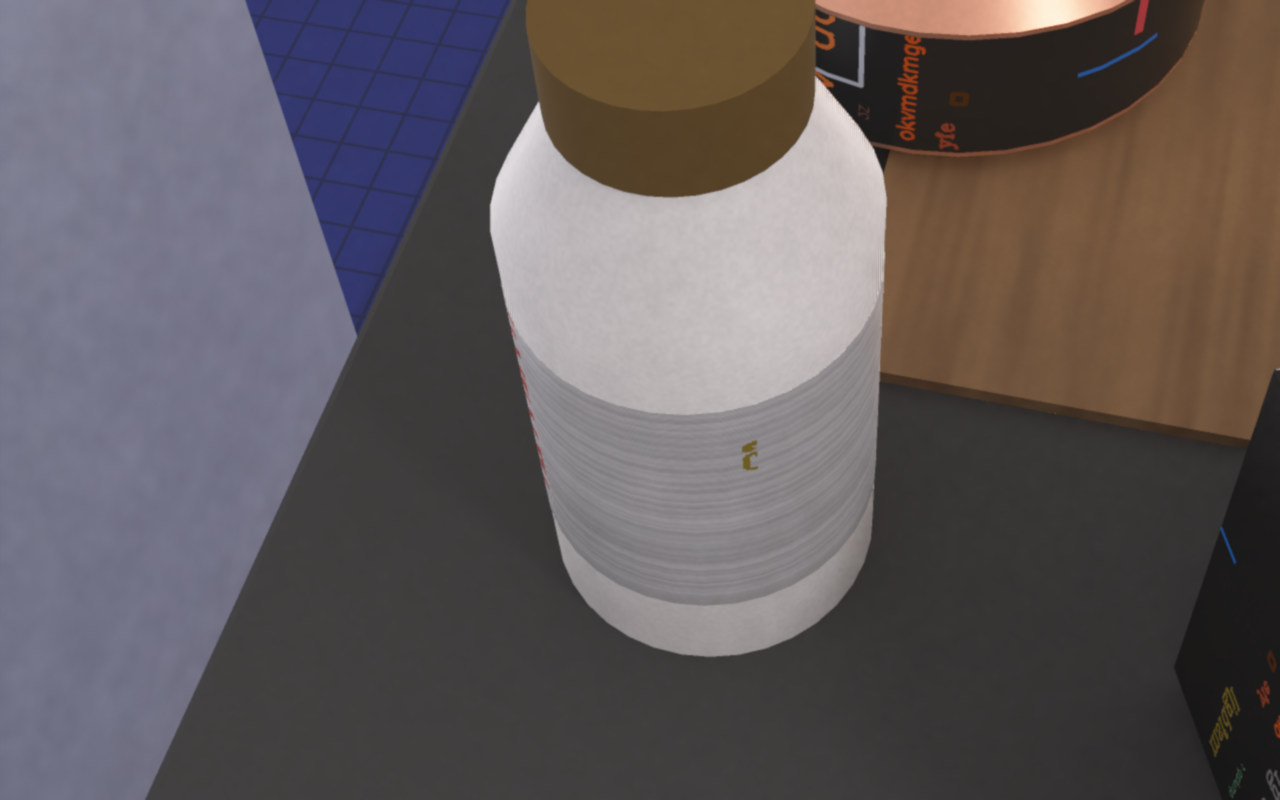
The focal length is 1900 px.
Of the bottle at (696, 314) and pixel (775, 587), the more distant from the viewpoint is pixel (775, 587).
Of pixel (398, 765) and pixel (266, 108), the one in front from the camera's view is pixel (398, 765).
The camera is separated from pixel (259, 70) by 102.4 cm.
